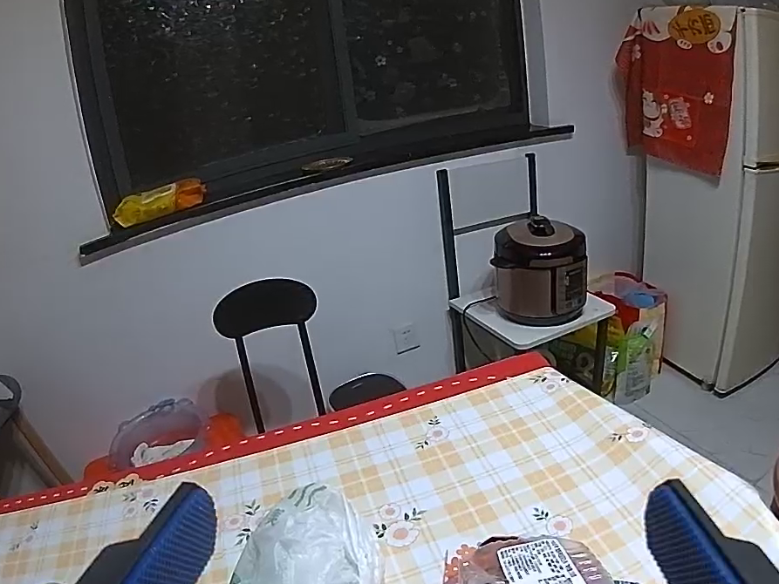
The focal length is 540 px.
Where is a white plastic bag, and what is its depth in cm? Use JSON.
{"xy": [308, 573], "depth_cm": 45.8}
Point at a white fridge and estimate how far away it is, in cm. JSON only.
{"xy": [725, 242], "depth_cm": 159.0}
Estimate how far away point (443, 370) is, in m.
1.931
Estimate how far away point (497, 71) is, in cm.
172.4
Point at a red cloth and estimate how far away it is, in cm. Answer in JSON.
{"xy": [676, 53], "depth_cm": 146.4}
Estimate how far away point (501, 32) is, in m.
1.662
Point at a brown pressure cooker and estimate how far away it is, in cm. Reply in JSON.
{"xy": [541, 258], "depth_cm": 144.2}
